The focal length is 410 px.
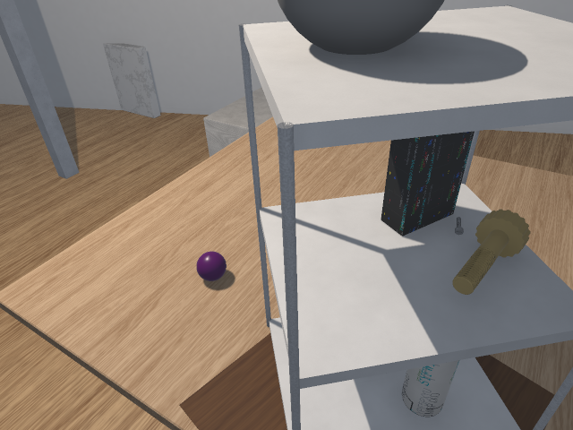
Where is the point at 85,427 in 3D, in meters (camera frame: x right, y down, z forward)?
(-0.651, 0.689, 1.321)

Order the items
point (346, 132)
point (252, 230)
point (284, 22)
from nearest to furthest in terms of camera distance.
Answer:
point (346, 132) < point (284, 22) < point (252, 230)

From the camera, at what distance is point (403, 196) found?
44.7 cm

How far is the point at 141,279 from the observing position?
76.4 cm

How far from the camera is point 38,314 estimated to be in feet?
2.300

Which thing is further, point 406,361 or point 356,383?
point 356,383

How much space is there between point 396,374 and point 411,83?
452 mm

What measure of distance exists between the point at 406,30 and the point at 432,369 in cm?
36.2

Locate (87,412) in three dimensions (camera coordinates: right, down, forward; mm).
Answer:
(-666, 660, 1363)

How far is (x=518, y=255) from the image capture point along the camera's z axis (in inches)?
17.30

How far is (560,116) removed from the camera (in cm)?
22.6

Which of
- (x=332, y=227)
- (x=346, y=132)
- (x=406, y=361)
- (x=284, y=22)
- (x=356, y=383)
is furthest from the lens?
(x=356, y=383)

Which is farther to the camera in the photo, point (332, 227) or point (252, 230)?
point (252, 230)

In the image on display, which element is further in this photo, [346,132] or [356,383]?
[356,383]

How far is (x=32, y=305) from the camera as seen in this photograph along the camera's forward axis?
71.8 centimetres

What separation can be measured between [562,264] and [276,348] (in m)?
0.560

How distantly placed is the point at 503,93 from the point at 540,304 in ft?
0.818

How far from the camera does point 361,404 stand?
0.538m

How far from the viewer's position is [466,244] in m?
0.458

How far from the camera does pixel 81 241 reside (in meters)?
0.861

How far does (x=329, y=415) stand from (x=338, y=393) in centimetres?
3.3

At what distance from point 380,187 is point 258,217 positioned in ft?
1.760

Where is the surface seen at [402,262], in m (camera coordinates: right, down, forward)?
(0.124, 0.050, 0.437)
